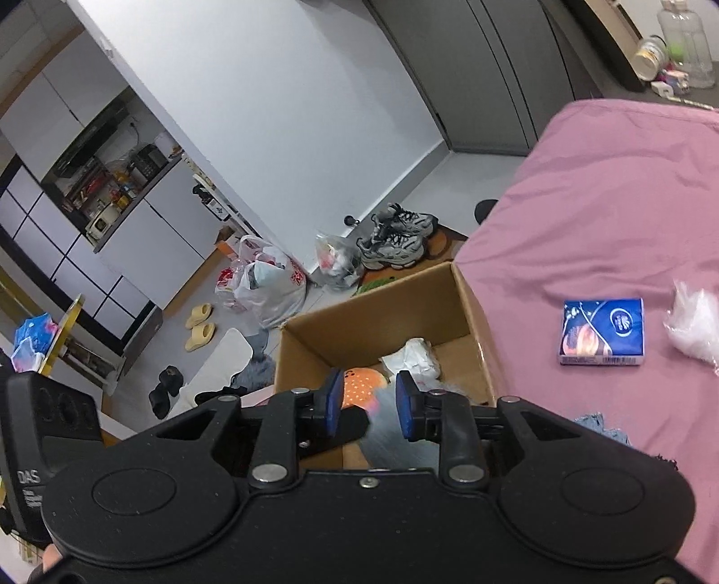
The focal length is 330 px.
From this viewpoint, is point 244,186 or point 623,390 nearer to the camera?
point 623,390

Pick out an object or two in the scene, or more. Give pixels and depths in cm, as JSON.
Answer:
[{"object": "blue tissue pack", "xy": [602, 333], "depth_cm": 21.5}]

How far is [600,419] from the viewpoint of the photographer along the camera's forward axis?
0.627 ft

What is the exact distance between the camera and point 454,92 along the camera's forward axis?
3.996ft

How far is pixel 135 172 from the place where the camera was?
1.880 m

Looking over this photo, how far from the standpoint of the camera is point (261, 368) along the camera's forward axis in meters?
1.200

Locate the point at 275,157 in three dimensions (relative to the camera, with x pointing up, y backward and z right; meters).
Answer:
(0.499, -1.095, -0.337)

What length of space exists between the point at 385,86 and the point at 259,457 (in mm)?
1501

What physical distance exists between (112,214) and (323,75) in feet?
5.637

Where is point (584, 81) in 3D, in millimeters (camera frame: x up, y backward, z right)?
(695, -746, 693)

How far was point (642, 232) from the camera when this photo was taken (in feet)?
0.818

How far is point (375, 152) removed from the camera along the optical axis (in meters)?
1.316

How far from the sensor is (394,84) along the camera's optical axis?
125.2cm

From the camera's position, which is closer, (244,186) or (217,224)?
(244,186)

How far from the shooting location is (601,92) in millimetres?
431

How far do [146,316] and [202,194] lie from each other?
1811mm

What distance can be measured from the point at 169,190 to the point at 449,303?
225.7cm

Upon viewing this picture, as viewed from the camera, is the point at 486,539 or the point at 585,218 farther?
the point at 585,218
